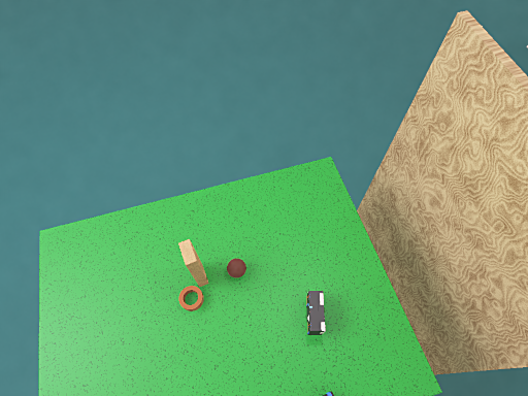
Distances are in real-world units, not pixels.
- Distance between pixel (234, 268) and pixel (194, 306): 11.4 centimeters
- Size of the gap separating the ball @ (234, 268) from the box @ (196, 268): 4.6 centimeters
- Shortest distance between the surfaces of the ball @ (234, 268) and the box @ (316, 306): 14.1 centimeters
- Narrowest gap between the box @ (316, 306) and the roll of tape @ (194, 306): 22.2 centimeters
